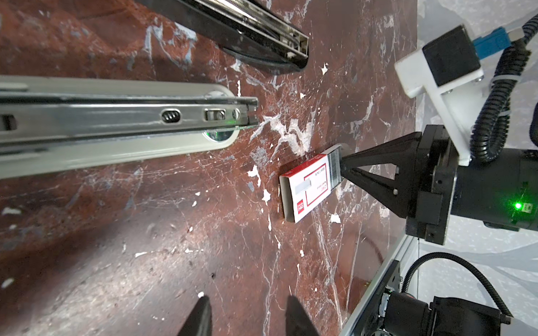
Question: Could you figure out which of point (375, 94) and the beige stapler seen at (71, 117) is farther away?
Answer: point (375, 94)

Question: Could you figure out which of point (297, 105) and point (57, 39) is farther away?
Answer: point (297, 105)

Question: Could you figure out which of point (231, 257) and point (426, 153) is farther away?
Answer: point (426, 153)

Question: Could you figure out which of point (430, 269) and point (441, 206) is farther away?
Answer: point (430, 269)

Question: What is the true 3D distance from point (430, 269) to the beige stapler seen at (71, 117)?
Answer: about 82.2 centimetres

